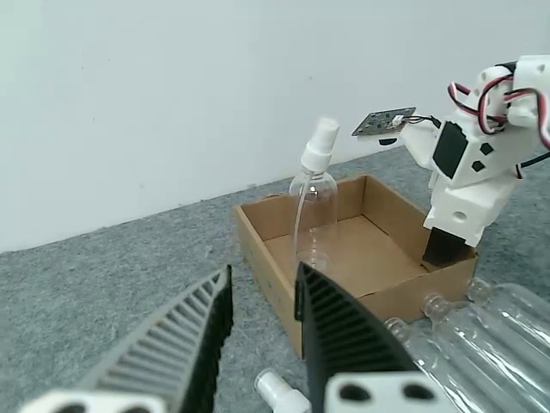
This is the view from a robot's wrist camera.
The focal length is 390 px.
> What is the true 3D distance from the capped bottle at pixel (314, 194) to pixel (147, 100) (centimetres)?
24 cm.
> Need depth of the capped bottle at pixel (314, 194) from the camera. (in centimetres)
32 cm.
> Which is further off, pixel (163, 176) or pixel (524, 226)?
Pixel (163, 176).
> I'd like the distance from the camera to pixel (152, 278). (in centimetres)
38 cm.
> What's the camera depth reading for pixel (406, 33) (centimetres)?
54 cm.
